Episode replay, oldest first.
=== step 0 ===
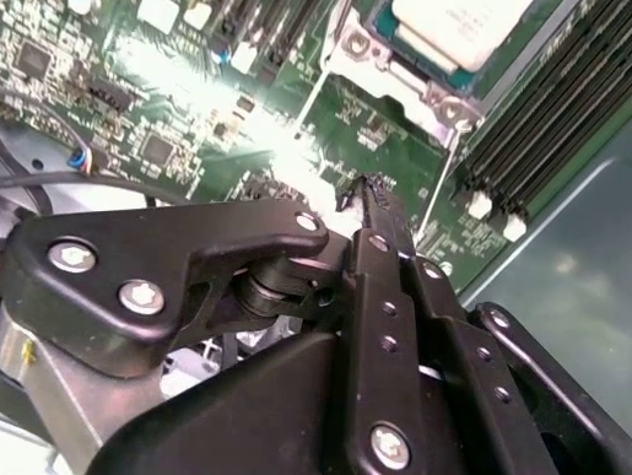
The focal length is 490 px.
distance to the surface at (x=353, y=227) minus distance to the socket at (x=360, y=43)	-40 millimeters
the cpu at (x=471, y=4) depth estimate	177 millimeters
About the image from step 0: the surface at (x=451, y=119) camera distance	200 millimeters
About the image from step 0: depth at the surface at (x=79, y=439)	65 millimeters
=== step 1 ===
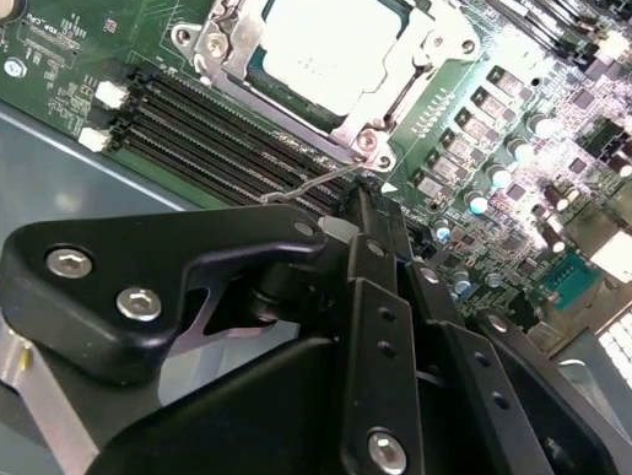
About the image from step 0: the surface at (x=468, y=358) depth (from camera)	90 millimeters
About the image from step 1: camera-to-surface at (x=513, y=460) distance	69 millimeters
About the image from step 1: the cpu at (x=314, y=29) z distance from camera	180 millimeters
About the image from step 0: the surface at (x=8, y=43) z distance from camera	201 millimeters
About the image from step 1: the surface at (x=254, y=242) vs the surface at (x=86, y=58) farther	the surface at (x=86, y=58)
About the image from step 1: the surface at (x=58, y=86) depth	202 millimeters
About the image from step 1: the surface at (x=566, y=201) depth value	206 millimeters
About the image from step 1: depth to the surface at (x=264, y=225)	107 millimeters
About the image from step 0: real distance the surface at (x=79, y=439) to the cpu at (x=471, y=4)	182 millimeters
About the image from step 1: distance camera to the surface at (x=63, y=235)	79 millimeters
